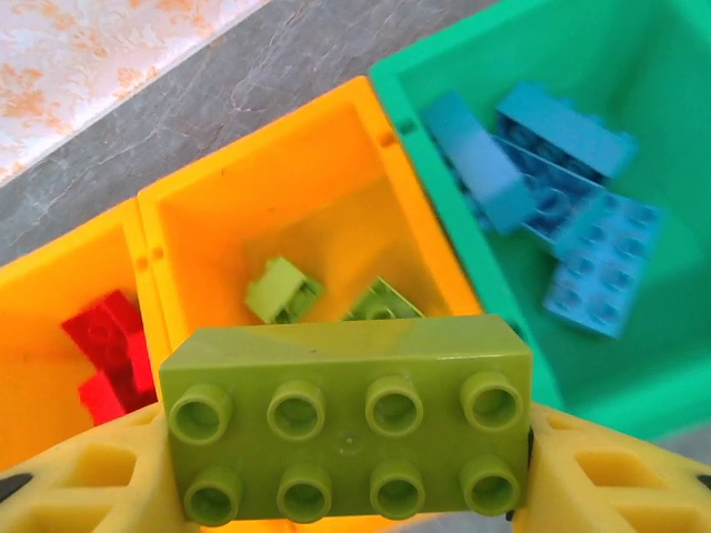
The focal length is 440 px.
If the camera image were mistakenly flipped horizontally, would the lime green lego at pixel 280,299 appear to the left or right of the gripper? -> right
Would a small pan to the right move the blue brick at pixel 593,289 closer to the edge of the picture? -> no
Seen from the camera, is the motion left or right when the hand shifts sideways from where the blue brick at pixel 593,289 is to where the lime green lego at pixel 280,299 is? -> left
